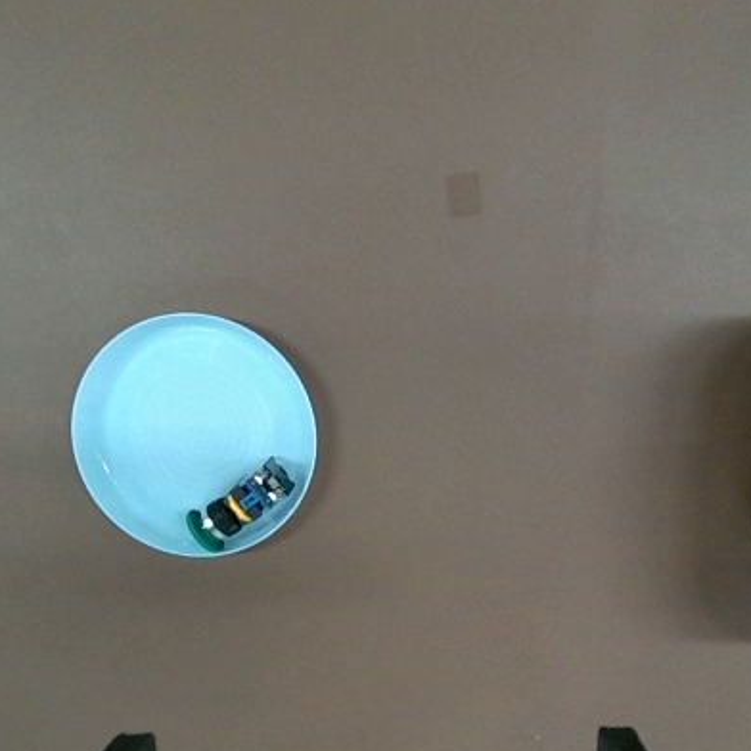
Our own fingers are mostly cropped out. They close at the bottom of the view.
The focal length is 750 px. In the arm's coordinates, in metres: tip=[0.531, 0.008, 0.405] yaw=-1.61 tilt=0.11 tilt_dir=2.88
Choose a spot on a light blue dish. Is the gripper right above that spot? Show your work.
Light blue dish: at (186, 401)
Spot straight below the gripper: (429, 439)
Gap right in the image ≈ -0.183 m
Gap up in the image ≈ 0.032 m
Image right, in the arm's axes = (cos(yaw), sin(yaw)) = (cos(-1.61), sin(-1.61)) = (-0.039, -0.999)
Image up, in the arm's axes = (-sin(yaw), cos(yaw)) = (0.999, -0.039)
Move = gap right × image right + gap up × image up = -0.183 × (-0.039, -0.999) + 0.032 × (0.999, -0.039) = (0.039, 0.182) m
Goal = tip + move = (0.531, 0.008) + (0.039, 0.182) = (0.570, 0.190) m
Length of the move = √(0.039² + 0.182²) = 0.186 m
Lined up (within 0.02 m)? 0.186 ≥ 0.02, so no
